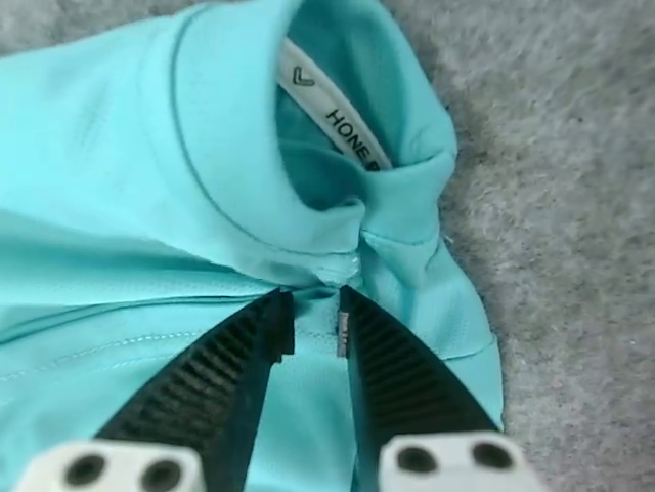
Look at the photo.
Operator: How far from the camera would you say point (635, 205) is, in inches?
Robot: Somewhere near 4.8 in.
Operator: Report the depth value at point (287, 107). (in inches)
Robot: It's about 4.2 in away.
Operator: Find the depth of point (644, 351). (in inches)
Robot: Maybe 5.9 in.
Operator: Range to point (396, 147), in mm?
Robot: Roughly 101 mm.
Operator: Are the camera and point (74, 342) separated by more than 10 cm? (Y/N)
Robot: Y
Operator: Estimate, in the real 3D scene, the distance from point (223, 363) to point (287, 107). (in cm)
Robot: roughly 5.8 cm
